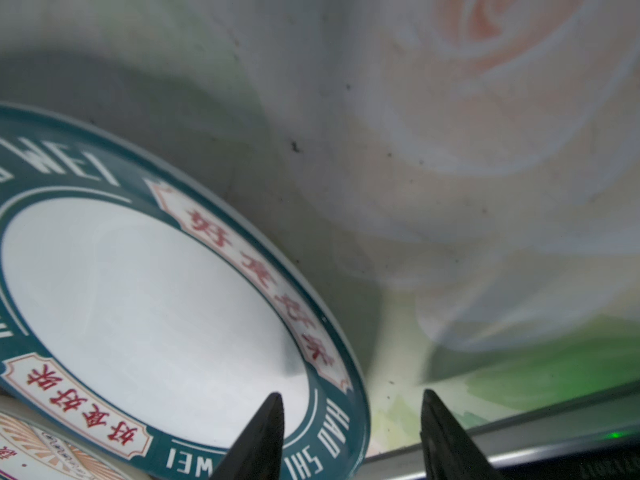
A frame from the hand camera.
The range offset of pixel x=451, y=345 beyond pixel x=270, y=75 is 2 cm.
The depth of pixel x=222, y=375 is 12 cm.
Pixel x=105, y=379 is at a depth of 14 cm.
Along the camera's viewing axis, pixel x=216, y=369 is 12 cm out.
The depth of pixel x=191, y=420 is 14 cm.
